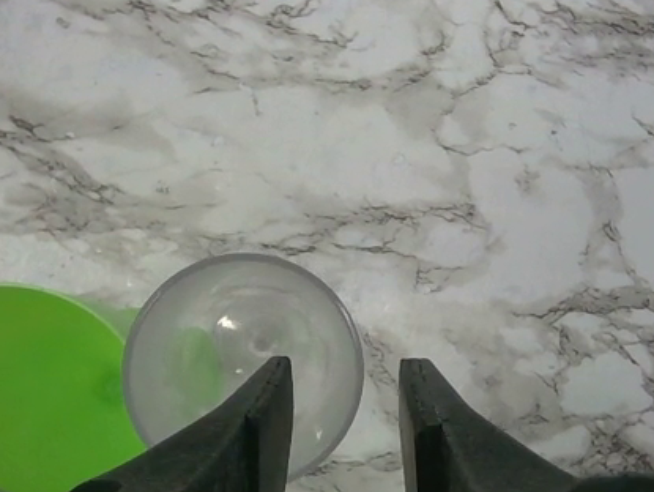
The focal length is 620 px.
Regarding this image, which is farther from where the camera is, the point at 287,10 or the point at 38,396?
the point at 287,10

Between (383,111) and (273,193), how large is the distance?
3.17 inches

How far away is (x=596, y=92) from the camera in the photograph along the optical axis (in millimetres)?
378

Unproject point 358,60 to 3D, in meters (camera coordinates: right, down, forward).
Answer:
(0.019, -0.108, 0.370)

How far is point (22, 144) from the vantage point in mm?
352

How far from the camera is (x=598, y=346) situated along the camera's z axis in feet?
1.173

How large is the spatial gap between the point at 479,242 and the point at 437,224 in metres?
0.027

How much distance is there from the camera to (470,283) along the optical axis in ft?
1.173

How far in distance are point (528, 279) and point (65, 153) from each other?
0.888 feet

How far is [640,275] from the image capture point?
0.364 metres

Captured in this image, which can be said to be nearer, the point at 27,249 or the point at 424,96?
the point at 27,249

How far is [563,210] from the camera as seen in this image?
366 millimetres

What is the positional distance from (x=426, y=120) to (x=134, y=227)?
17.7 cm

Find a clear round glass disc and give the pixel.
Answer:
(243, 339)

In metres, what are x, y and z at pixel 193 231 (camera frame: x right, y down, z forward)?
(-0.073, -0.008, 0.351)

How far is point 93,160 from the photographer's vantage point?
353mm

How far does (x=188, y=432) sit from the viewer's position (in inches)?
3.82
